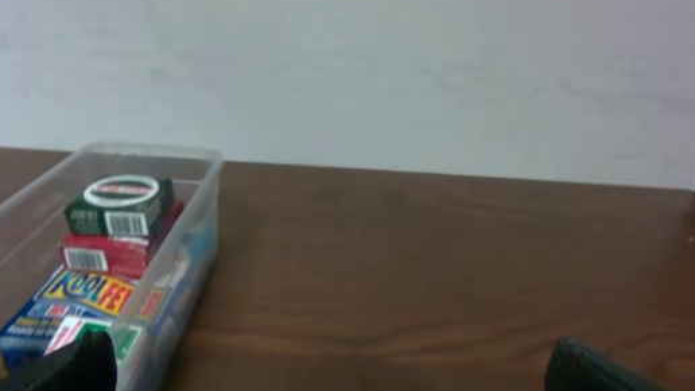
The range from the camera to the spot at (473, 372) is 0.327 m.
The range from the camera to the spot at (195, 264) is 0.357 m.
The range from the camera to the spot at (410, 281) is 0.419 m.
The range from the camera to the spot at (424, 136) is 0.617 m.
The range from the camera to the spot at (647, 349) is 0.364 m.
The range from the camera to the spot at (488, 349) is 0.350 m.
